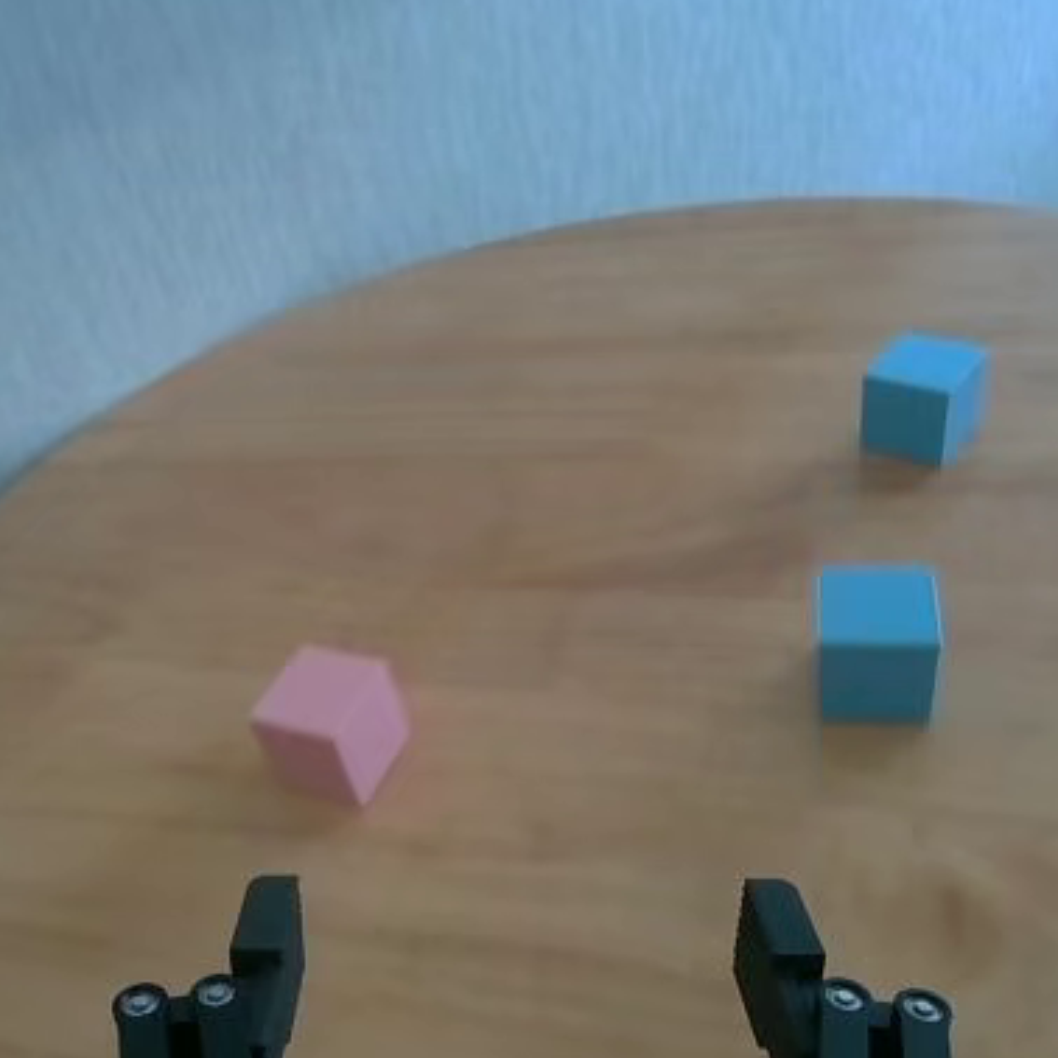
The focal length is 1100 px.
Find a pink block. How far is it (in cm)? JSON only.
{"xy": [331, 726], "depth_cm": 29.7}
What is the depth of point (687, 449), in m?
0.414
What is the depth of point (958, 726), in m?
0.293
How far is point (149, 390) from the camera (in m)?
0.544
